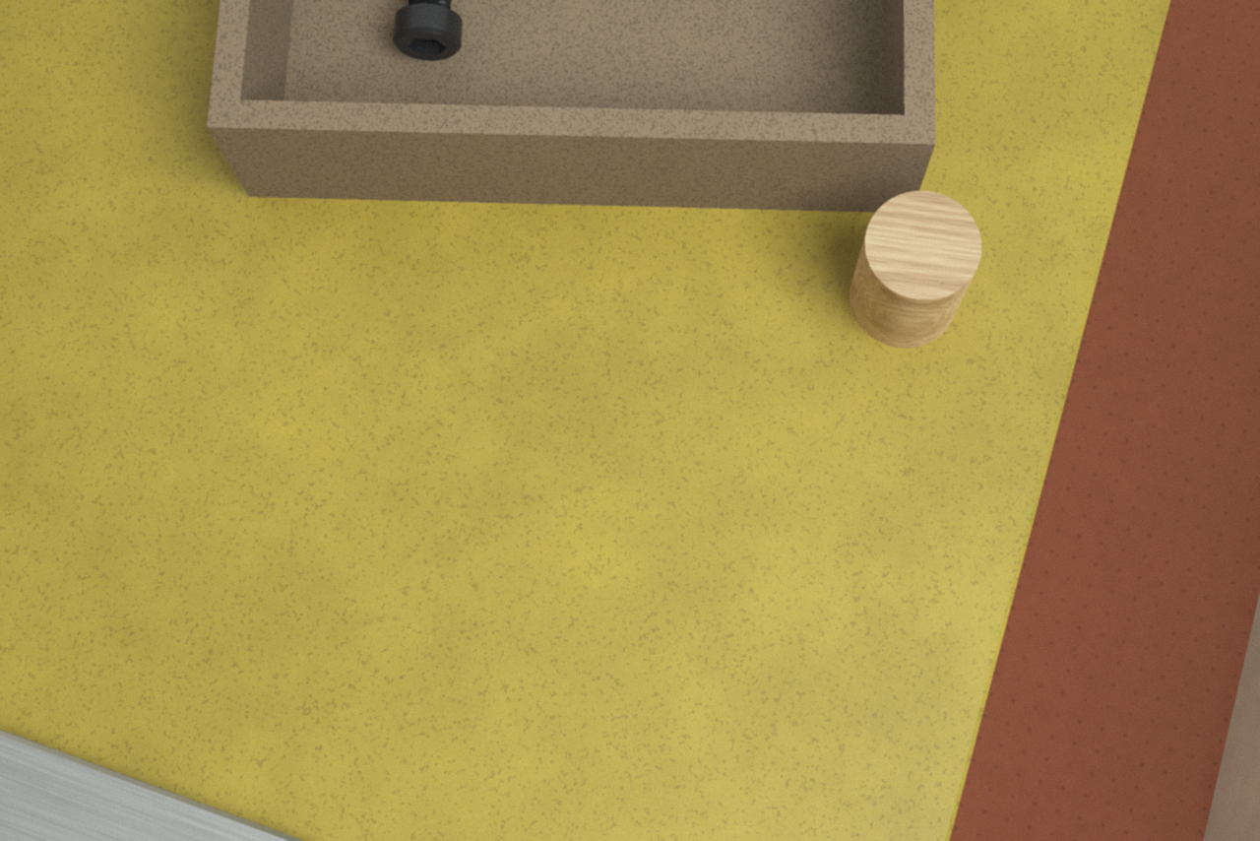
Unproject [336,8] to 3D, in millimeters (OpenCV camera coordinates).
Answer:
(-137, -192, 821)

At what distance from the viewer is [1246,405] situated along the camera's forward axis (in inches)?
68.09

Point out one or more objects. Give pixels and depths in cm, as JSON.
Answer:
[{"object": "cylinder", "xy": [913, 268], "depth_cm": 71.6}]

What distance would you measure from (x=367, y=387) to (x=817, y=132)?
0.23 m

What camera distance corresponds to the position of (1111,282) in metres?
1.77

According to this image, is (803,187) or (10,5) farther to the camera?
(10,5)

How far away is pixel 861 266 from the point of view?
73.4 cm

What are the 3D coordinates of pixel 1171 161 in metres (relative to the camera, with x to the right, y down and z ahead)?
(0.554, -0.265, 1.799)

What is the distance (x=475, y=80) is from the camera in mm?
810

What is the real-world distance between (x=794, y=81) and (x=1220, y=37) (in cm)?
118.6

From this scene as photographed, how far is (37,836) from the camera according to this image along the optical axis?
0.72 m

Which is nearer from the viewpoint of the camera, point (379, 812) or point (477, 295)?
point (379, 812)

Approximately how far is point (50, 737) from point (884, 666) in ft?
1.15

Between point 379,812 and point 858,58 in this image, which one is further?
point 858,58

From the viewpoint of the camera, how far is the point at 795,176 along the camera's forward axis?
0.76 metres

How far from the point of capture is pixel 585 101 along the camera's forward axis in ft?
2.64

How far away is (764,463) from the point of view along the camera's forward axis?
2.500ft

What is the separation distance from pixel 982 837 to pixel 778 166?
104.4cm
